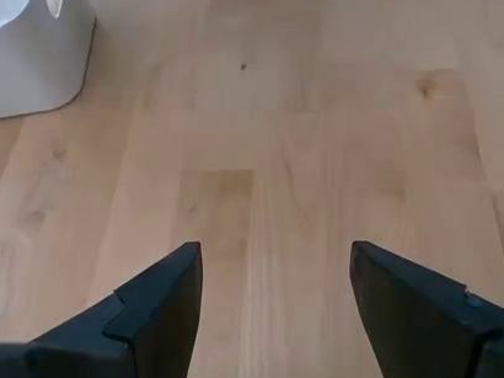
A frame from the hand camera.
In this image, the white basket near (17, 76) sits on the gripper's left.
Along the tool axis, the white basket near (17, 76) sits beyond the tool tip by 197 mm.
